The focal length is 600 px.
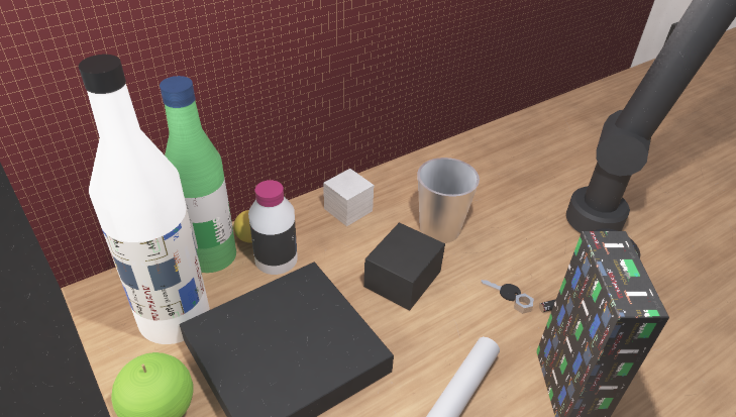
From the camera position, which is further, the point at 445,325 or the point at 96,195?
the point at 445,325

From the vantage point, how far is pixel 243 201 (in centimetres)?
104.5

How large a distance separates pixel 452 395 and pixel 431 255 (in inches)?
6.34

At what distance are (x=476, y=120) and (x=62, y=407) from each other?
1.24 metres

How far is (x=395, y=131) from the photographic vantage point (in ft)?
3.82

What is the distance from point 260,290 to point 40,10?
414 mm

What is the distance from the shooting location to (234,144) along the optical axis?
964 mm

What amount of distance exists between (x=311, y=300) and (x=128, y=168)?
9.33 inches

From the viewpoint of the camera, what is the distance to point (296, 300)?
63.5 cm

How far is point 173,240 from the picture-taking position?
1.787ft

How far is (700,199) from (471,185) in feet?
1.14

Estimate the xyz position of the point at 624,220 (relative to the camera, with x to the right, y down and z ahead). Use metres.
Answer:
(0.319, 0.015, 0.751)

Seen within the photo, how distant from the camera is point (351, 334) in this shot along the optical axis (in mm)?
605

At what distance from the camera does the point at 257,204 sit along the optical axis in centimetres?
65.2

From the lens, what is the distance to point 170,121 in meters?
0.58

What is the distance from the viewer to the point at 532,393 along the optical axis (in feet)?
1.96

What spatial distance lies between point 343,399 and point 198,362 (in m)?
0.15

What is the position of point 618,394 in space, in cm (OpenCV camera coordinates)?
(21.6, 16.1, 51.9)

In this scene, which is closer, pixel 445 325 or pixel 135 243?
pixel 135 243

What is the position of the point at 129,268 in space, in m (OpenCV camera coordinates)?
(-0.218, 0.054, 0.549)
